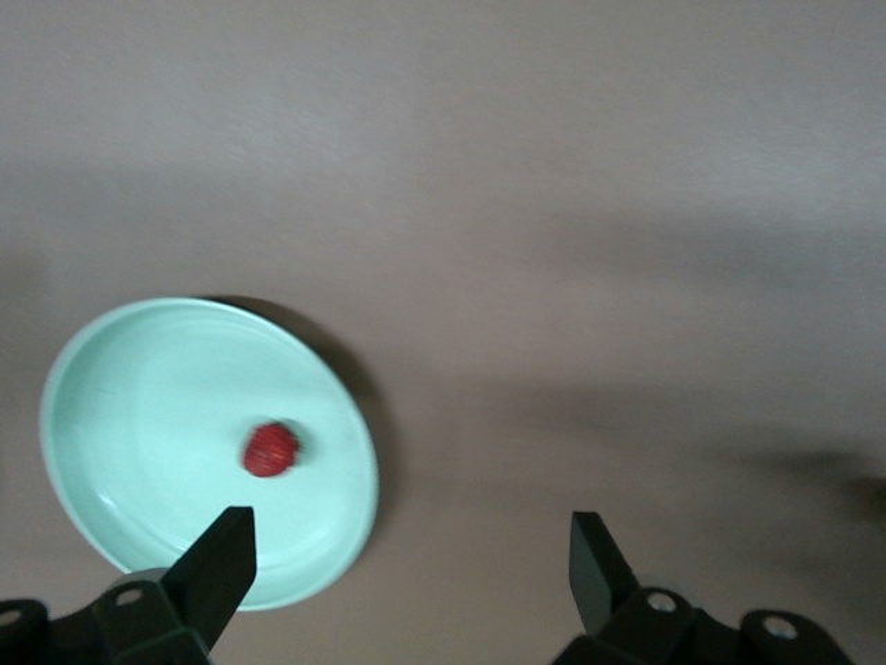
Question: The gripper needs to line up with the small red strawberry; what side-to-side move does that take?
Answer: Left by 0.088 m

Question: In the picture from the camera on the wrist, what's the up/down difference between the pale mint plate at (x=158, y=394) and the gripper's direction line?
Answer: Up by 0.015 m

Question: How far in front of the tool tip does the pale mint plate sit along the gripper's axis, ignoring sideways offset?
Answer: 0.159 m

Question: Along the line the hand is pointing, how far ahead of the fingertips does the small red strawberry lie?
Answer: 0.134 m

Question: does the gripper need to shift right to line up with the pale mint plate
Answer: Nope

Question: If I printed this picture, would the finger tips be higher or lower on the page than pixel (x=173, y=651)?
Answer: Higher

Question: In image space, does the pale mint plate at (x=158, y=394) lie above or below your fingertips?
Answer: Above

